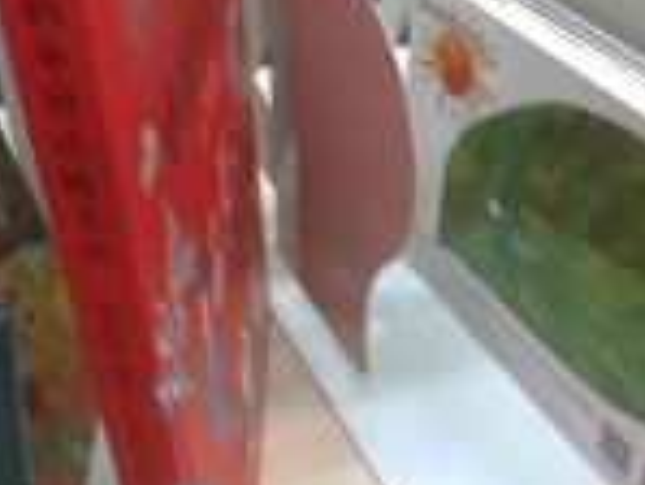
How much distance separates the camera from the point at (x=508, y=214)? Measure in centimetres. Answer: Close to 30 cm.
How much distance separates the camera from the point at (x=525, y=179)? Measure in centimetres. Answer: That's 29 cm.
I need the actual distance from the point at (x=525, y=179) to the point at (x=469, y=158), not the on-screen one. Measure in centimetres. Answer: They're about 3 cm apart.
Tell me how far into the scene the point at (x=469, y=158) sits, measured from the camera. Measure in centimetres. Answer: Maybe 31 cm.
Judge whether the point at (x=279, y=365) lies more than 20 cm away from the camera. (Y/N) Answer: Y.
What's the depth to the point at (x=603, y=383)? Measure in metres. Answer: 0.28 m or so.
